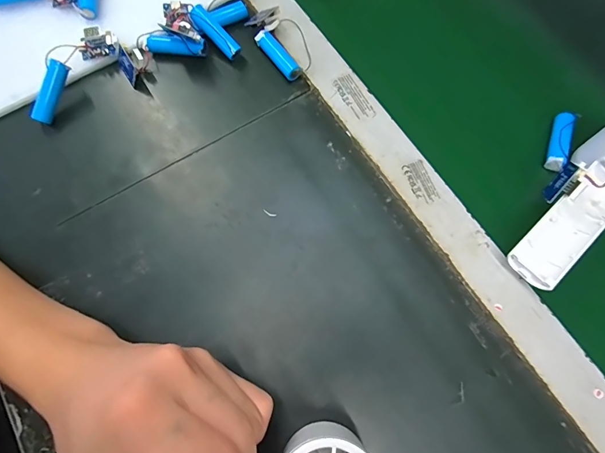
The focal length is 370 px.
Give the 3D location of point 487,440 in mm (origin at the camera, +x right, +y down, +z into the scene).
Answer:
(117, 135, 235)

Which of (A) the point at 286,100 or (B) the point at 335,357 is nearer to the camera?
(B) the point at 335,357

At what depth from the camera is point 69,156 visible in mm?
304

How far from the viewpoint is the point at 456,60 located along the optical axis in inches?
19.80

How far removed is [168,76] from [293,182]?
163mm

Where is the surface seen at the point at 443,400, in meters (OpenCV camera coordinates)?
(0.092, 0.114, 0.244)

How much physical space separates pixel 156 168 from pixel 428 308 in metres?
0.234

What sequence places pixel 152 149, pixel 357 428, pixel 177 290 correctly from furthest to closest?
pixel 152 149 → pixel 177 290 → pixel 357 428

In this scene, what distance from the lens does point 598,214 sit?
26.9cm

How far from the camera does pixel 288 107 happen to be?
318mm

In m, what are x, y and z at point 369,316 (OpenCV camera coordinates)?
(0.048, 0.064, 0.267)

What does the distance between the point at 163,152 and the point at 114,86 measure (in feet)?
0.287

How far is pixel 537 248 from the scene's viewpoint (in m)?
0.259

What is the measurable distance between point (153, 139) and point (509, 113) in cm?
47.3

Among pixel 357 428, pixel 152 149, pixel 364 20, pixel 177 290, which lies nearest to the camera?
pixel 357 428

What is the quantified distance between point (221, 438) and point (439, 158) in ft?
1.685

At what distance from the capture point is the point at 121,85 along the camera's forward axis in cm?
33.1

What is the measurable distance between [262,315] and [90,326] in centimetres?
10.7

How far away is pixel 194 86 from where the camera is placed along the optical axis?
0.332m

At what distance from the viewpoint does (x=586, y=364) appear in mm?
252

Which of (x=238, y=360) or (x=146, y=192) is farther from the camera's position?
(x=146, y=192)

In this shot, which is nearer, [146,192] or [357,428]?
[357,428]

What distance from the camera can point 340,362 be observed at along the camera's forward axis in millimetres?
261
